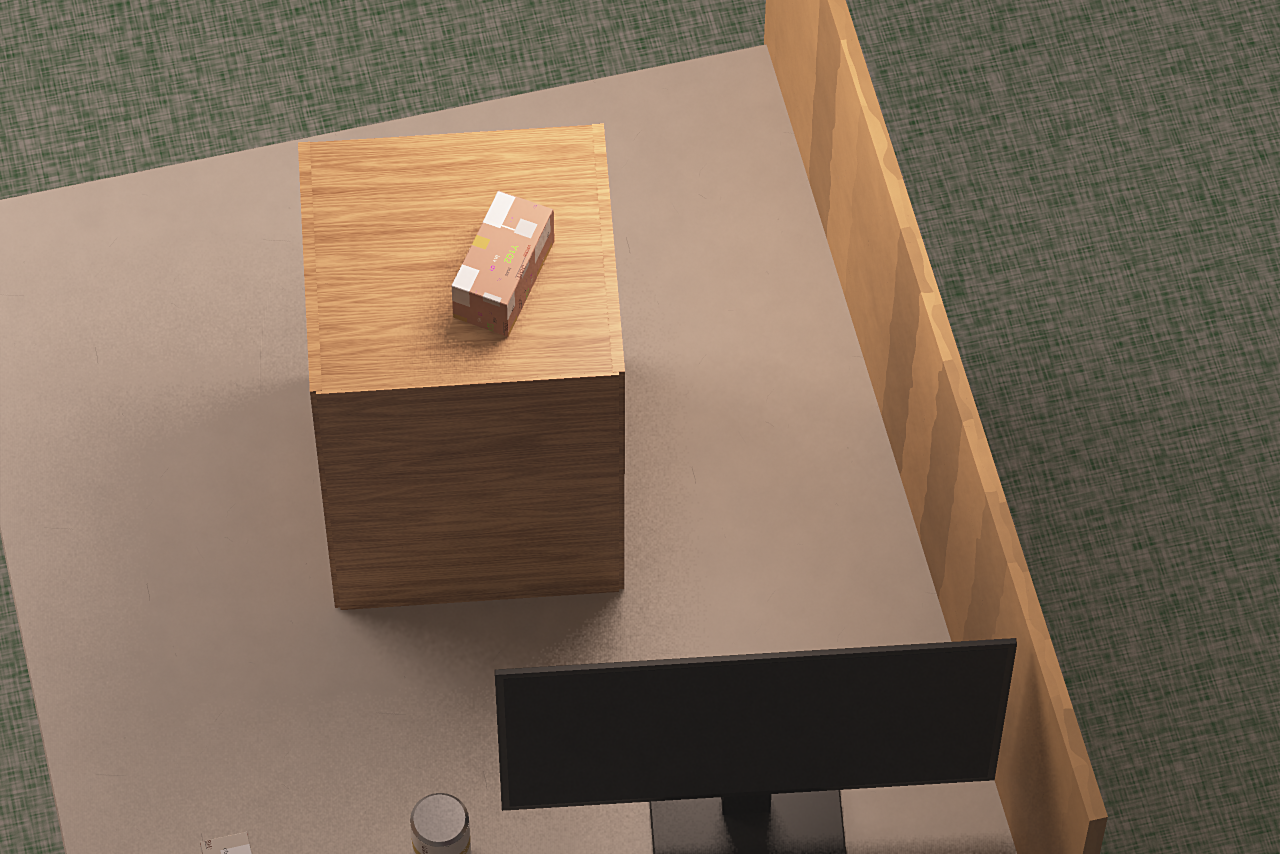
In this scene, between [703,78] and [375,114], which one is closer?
[703,78]

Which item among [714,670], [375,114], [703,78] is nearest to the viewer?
[714,670]

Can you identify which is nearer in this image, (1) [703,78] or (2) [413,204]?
(2) [413,204]

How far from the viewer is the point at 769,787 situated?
530.0 cm

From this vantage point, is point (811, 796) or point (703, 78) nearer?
point (811, 796)

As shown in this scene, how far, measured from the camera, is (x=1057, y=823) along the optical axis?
5.095 m

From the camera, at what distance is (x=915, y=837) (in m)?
5.380

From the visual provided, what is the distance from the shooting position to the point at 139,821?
5386 millimetres

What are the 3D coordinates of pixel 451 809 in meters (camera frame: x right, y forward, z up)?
(-0.211, 5.261, -0.429)

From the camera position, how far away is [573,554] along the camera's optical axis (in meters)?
5.441

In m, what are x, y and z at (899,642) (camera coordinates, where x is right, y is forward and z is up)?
(0.304, 5.502, -0.253)

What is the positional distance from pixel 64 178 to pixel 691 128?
133.7 centimetres

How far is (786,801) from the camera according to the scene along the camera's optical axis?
5.390m

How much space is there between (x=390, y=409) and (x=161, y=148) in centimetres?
184.4

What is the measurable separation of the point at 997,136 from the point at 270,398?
1.606m

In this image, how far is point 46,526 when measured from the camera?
5.572 meters

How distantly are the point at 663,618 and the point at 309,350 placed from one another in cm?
64.9

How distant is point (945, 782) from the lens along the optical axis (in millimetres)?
5323

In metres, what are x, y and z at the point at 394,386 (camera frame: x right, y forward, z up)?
(-0.265, 5.074, 0.044)

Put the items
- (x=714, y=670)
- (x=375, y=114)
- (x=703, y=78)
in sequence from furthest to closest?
1. (x=375, y=114)
2. (x=703, y=78)
3. (x=714, y=670)

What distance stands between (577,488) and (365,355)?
13.44 inches

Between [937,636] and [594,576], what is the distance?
0.409 meters

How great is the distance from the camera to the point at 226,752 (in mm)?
5429
